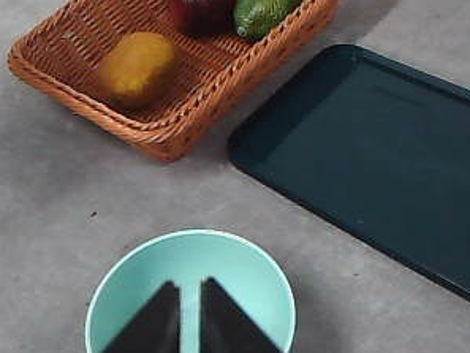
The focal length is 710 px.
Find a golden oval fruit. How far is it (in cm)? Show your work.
Pixel: (138, 65)
Opposite edges: (114, 45), (163, 94)
Apparent size = √((163 − 114)² + (94 − 45)²) = 69 px
Actual size ≈ 5.7 cm
Distance = focal length × actual size ÷ apparent size = 710 × 5.7 ÷ 69 = 58.7 cm
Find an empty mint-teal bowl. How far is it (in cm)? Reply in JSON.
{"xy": [261, 301], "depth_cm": 43.2}
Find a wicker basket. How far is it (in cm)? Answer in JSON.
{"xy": [81, 57], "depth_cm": 63.4}
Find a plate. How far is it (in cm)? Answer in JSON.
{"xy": [451, 179], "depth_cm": 50.2}
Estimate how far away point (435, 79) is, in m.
0.568
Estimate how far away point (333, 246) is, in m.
0.483
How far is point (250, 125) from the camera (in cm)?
56.9
